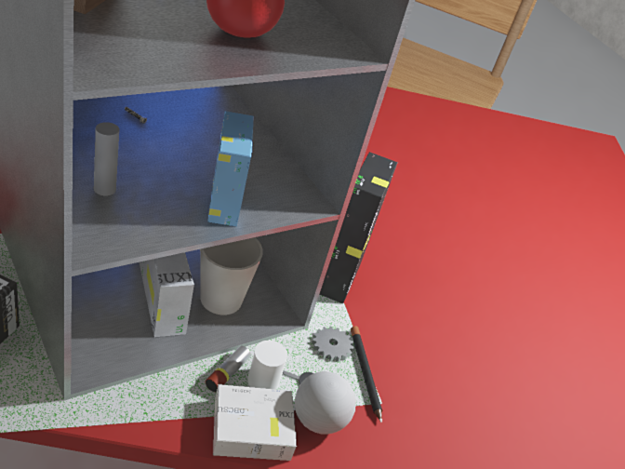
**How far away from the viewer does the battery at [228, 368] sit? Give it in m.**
0.80

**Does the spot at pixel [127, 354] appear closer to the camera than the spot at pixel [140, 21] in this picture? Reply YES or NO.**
NO

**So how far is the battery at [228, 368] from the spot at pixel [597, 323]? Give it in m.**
0.56

